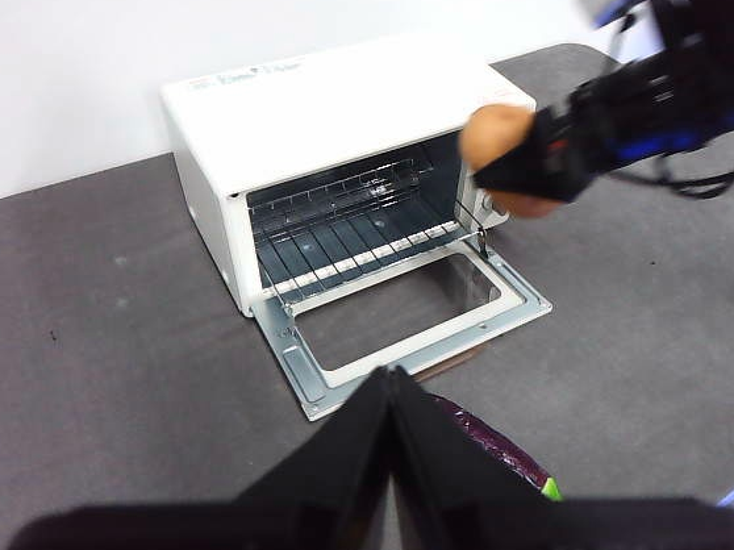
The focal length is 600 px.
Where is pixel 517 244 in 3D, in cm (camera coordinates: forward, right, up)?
(77.8, 19.8, 4.1)

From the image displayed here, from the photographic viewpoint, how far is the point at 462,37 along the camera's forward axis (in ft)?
3.424

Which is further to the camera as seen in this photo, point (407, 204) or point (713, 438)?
point (407, 204)

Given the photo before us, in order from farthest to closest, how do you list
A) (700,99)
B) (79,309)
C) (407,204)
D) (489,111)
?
(407,204) → (79,309) → (489,111) → (700,99)

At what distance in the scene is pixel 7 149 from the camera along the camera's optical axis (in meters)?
0.791

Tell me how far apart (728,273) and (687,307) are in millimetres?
95

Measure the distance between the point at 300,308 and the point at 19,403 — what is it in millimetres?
292

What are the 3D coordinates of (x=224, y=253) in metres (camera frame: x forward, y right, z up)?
(0.624, -0.147, 0.023)

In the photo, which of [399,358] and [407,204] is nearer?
[399,358]

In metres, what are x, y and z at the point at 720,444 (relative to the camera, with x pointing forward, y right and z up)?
(0.587, 0.351, -0.168)

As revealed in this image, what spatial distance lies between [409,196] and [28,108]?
49.5 cm

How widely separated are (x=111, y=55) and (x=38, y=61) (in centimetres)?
8.3

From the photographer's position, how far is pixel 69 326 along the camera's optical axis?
2.234 feet

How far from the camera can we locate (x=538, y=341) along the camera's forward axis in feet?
2.201

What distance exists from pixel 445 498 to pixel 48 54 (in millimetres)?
823

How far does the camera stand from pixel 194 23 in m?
0.798

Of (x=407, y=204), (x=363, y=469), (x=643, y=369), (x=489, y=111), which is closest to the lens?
(x=363, y=469)

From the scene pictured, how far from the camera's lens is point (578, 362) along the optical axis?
0.651m

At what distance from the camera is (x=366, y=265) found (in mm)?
698

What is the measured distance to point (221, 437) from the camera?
59.1cm

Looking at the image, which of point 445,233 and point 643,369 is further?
point 445,233

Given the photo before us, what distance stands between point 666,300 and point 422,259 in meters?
0.298

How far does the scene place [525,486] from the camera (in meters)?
0.084
